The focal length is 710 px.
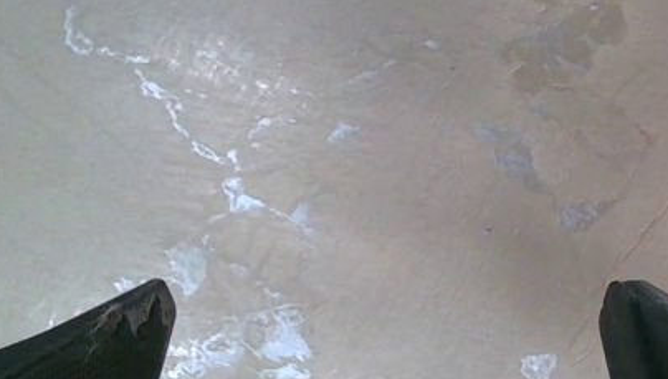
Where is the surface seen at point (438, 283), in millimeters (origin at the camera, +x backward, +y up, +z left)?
(-299, -40, -45)

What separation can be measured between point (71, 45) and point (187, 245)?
88 mm

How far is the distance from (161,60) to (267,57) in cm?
4.0

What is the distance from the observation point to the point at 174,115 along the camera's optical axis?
0.290m

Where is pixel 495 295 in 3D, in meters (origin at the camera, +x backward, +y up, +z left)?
(-0.300, -0.045, -0.070)

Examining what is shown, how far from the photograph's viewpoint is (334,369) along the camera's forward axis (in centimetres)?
30.1

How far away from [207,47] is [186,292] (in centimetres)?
9.8

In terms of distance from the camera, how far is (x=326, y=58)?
0.953 ft

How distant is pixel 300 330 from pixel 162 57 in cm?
12.2

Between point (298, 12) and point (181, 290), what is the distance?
121mm

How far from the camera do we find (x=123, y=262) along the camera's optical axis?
295 millimetres

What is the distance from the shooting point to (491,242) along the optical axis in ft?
0.978

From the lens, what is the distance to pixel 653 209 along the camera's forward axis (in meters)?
0.299

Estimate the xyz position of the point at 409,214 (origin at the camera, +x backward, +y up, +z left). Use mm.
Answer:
(-296, -10, -32)

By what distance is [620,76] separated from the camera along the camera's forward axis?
11.58 inches

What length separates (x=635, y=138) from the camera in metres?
0.296

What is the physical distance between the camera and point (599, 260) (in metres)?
0.300

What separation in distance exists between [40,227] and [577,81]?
22.5cm
